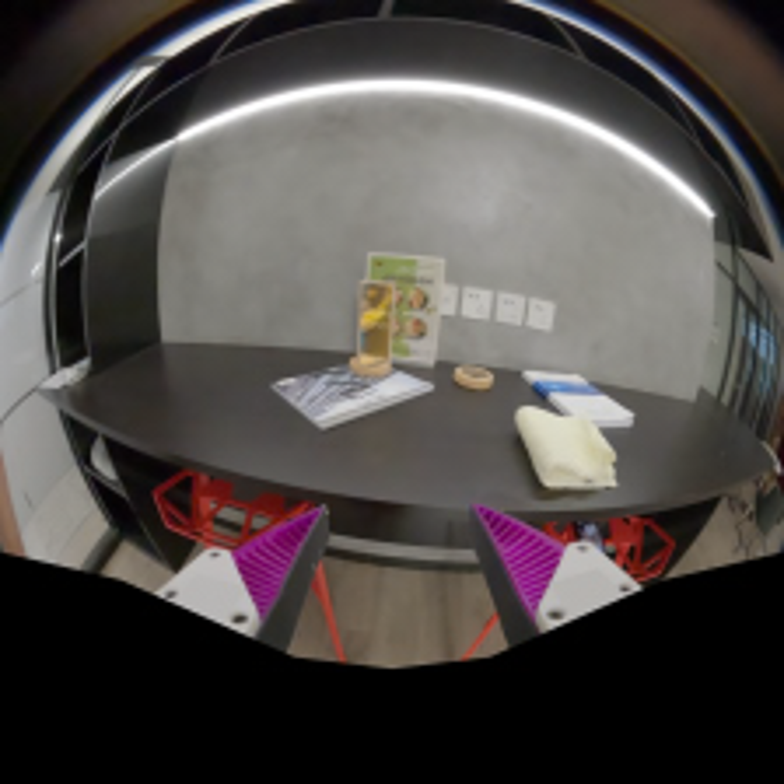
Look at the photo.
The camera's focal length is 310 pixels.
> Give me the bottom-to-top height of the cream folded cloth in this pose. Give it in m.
0.05
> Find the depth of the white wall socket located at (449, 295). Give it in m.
0.85
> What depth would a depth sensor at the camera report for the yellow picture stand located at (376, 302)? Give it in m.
0.69
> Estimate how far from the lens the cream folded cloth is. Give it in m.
0.43
